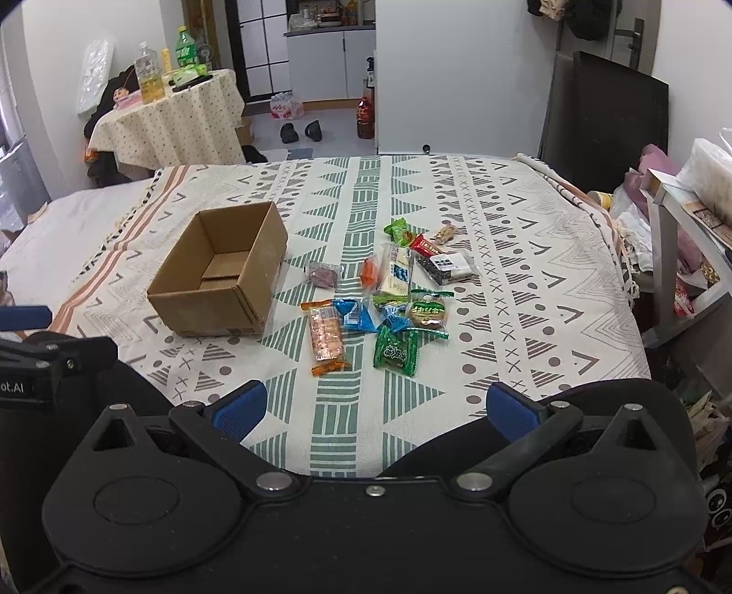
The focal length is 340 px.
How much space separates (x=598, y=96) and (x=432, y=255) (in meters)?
0.668

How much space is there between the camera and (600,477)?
49mm

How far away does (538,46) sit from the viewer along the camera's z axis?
120.8cm

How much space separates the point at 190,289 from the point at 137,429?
497 millimetres

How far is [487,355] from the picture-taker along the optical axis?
423 mm

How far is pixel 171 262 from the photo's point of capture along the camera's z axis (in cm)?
44.8

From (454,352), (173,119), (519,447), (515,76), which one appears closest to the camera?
(519,447)

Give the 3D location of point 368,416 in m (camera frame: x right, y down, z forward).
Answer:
(-0.008, 0.135, 0.381)

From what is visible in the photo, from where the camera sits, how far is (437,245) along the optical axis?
589mm

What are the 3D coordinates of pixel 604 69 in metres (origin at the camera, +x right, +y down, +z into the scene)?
(0.596, -0.603, 0.581)

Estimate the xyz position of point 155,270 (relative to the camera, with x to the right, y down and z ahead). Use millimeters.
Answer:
(-428, -57, 564)

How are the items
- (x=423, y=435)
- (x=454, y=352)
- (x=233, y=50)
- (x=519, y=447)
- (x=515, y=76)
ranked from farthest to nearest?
(x=233, y=50), (x=515, y=76), (x=454, y=352), (x=423, y=435), (x=519, y=447)

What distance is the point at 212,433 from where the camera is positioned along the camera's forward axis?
2.80 inches

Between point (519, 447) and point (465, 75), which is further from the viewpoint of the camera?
point (465, 75)

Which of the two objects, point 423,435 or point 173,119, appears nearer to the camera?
point 423,435

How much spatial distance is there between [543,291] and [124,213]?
104.7 cm

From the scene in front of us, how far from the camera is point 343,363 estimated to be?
1.380ft

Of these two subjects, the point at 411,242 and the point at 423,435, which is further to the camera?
the point at 411,242

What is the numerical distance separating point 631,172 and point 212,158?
128.1cm

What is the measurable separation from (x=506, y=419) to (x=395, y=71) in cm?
178.0

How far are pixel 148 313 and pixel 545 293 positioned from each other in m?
0.651

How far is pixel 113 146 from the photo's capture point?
82.8cm

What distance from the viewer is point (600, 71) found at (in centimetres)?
58.7
